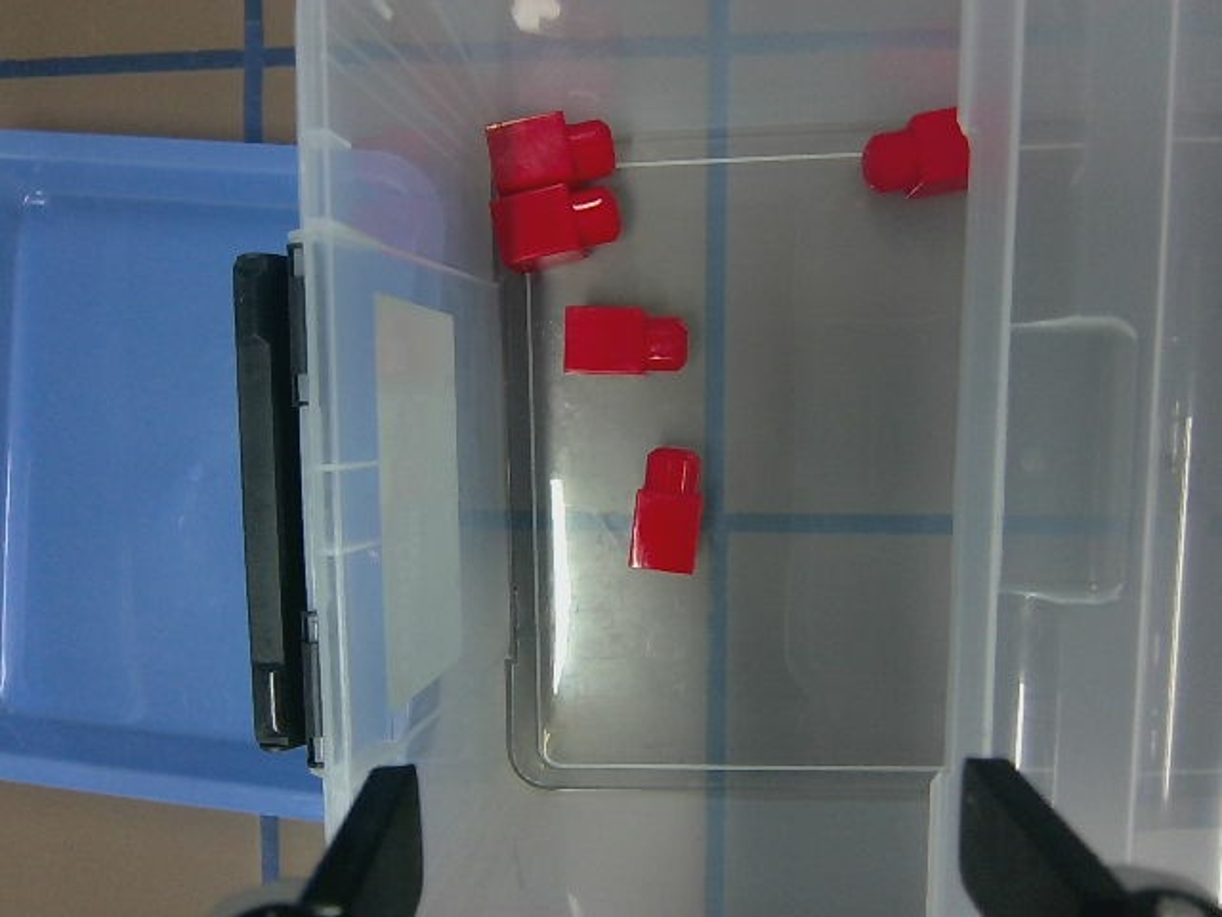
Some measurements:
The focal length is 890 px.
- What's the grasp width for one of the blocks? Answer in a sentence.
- The physical width of one of the blocks comes out to 3.2 centimeters.
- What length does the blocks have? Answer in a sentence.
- The true length of one of the blocks, not its pixel size, is 5.7 centimeters.
